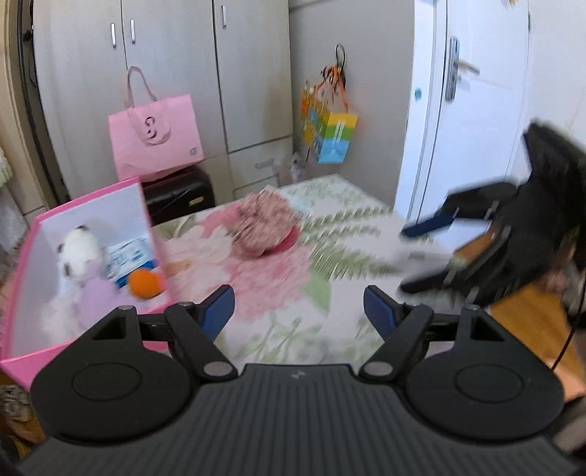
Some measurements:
To describe the orange ball compared to the floral fabric pouch in real life, which word is accurate, smaller or bigger? Format: JSON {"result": "smaller"}
Which edge of the photo, right or left, is the orange ball nearer to? Format: JSON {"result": "left"}
Suppose the camera were aimed squarely at the orange ball. Which way, right or left, should it pan to center the floral fabric pouch? Format: JSON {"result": "right"}
